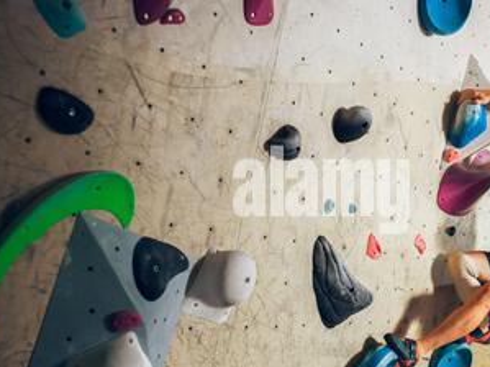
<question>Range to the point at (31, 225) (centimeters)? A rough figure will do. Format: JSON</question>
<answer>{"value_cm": 256}</answer>
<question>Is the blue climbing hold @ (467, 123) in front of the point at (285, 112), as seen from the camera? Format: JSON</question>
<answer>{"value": false}</answer>
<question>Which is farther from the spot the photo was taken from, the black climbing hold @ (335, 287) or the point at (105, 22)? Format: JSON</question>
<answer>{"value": "black climbing hold @ (335, 287)"}</answer>
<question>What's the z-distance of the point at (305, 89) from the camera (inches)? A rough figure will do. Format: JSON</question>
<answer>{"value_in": 125}</answer>
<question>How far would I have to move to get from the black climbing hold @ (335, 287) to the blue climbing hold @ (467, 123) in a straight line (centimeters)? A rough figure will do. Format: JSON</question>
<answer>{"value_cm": 110}</answer>
